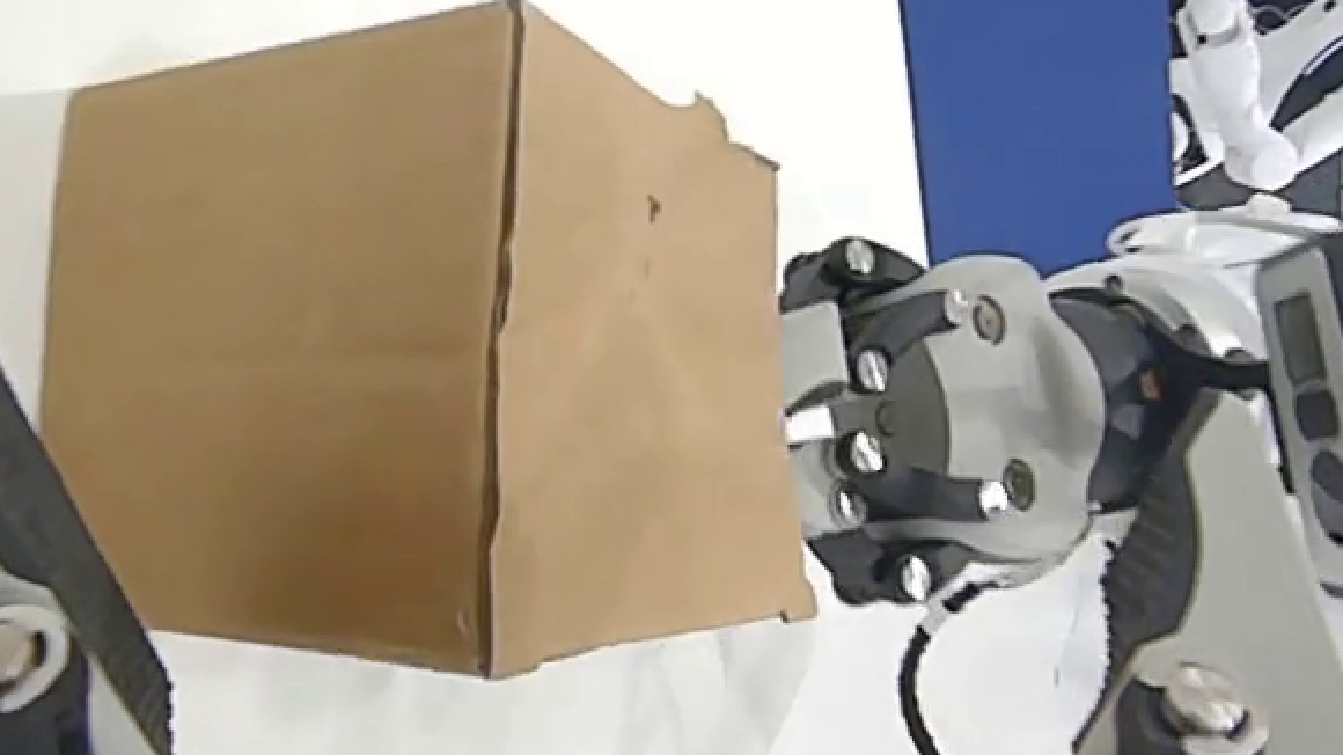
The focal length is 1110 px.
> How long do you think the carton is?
Roughly 112 mm
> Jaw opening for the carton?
Roughly 78 mm
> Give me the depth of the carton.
Roughly 132 mm
